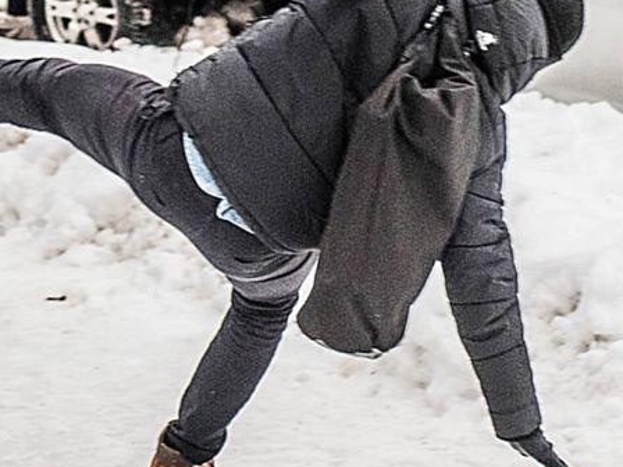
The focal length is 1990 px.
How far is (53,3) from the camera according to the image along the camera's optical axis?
9.85m

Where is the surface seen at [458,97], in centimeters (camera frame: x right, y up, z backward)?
(26, 24, -356)

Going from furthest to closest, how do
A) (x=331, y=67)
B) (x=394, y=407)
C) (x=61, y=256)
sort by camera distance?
1. (x=61, y=256)
2. (x=394, y=407)
3. (x=331, y=67)

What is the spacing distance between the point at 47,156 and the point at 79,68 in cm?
276

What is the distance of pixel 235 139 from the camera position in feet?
11.9

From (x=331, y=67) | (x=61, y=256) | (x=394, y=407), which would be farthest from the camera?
(x=61, y=256)

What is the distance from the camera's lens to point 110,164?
3.92m

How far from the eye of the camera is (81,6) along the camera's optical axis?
32.0ft

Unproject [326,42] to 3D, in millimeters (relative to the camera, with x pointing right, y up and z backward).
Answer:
(26, 346, -3608)

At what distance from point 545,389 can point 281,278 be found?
1.21 m

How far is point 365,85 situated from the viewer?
3635 mm

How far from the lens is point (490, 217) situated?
3740mm

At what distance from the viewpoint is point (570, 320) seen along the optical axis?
510cm

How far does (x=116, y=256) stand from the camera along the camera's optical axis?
6.18 metres

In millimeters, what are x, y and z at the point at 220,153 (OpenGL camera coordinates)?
(-167, 146, -3643)

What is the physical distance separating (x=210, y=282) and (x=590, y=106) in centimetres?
159

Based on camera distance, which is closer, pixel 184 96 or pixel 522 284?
pixel 184 96

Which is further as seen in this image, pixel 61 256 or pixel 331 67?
pixel 61 256

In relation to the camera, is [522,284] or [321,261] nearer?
[321,261]

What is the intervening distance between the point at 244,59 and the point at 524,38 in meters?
0.52

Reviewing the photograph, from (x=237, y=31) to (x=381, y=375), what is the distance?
4.84m

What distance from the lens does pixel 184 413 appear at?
4.12 meters

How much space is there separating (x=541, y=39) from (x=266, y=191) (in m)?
0.59
